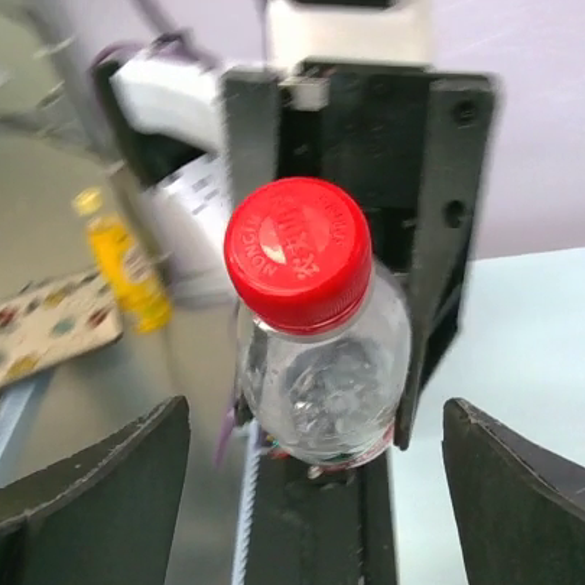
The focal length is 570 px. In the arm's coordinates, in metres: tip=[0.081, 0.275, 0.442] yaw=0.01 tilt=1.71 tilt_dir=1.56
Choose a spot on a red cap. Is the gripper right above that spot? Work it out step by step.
Red cap: at (299, 237)
Where the gripper would land: (315, 405)
Offset right in the picture ≈ 0.006 m, after correcting for the viewing angle (in raw pixels, the point is left of the landing spot)
Offset up in the picture ≈ -0.001 m
Picture right, in the arm's axes = (cos(yaw), sin(yaw)) = (cos(0.01), sin(0.01)) = (1.000, 0.010)
Picture up, in the arm's axes = (-sin(yaw), cos(yaw)) = (-0.010, 1.000)
Move = offset right × picture right + offset up × picture up = 0.006 × (1.000, 0.010) + (-0.001) × (-0.010, 1.000) = (0.006, -0.001) m
New position = tip + move = (0.081, 0.275) + (0.006, -0.001) = (0.087, 0.274) m
Distance to move = √(0.006² + (-0.001)²) = 0.006 m
Lined up (within 0.02 m)? 0.006 < 0.02, so yes
